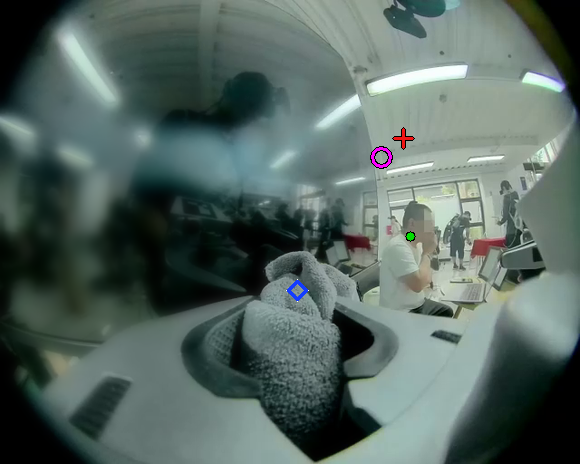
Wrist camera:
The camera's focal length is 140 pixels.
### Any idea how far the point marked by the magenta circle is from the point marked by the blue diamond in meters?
4.0 metres

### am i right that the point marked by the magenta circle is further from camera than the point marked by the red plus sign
yes

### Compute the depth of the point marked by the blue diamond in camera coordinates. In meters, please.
0.1 metres

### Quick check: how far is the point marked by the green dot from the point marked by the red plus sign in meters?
2.9 metres

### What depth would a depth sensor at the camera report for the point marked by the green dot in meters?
0.7 metres

